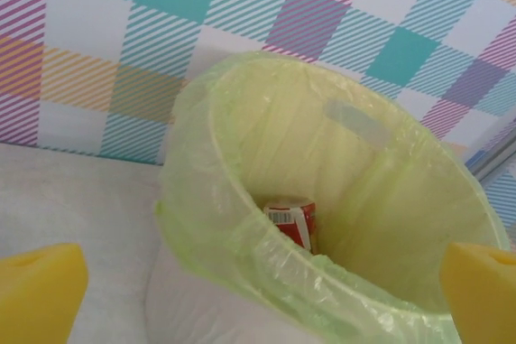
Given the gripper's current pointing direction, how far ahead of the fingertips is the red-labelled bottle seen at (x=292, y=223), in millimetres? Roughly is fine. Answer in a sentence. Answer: That'd be 265 mm.
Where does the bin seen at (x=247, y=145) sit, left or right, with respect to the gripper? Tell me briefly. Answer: Confirmed: left.
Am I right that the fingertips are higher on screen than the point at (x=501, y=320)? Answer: Yes.
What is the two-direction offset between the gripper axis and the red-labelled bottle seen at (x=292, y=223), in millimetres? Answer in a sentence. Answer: To center the red-labelled bottle seen at (x=292, y=223) on the tool axis, the gripper moves 39 mm right and 217 mm down.
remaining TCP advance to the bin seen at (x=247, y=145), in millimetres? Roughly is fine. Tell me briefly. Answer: 301 mm.
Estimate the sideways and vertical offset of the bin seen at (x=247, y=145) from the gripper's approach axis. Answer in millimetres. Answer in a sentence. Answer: In the end effector's frame, pointing the fingers straight at the bin seen at (x=247, y=145) calls for a shift of 15 mm left and 130 mm down.
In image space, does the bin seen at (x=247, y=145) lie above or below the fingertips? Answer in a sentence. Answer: In the 2D image, the bin seen at (x=247, y=145) is above the fingertips.
